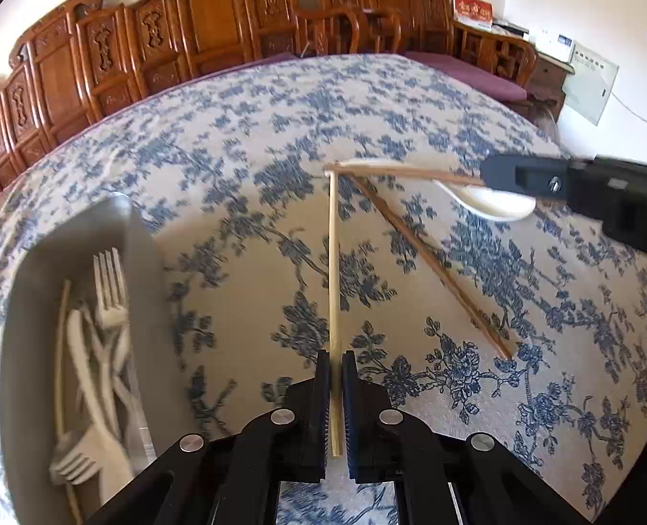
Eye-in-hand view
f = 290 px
Q1. The surface at <446, 308> — depth? A rough figure will do. Answer in a sentence.
A1. Its depth is about 162 millimeters.

Q2. Which is nearer in depth, the surface at <320, 94> or the surface at <393, 391>? Answer in a sentence.
A2. I'd say the surface at <393, 391>.

Q3. distance from camera to the surface at <283, 288>? A rough figure will do. Tell me briefly.
A3. 174 millimeters.

Q4. Estimate depth: the surface at <350, 266>. A rough figure will do. Tell me briefly.
A4. About 183 millimeters.

Q5. In terms of distance from the camera, does the surface at <475, 363> exceed the surface at <98, 191>?
A5. No

Q6. If I drew a straight line from the surface at <475, 363> to the surface at <320, 94>, how long would it be? A rough figure will do. Tell me briefly.
A6. Around 396 millimeters, point to point.

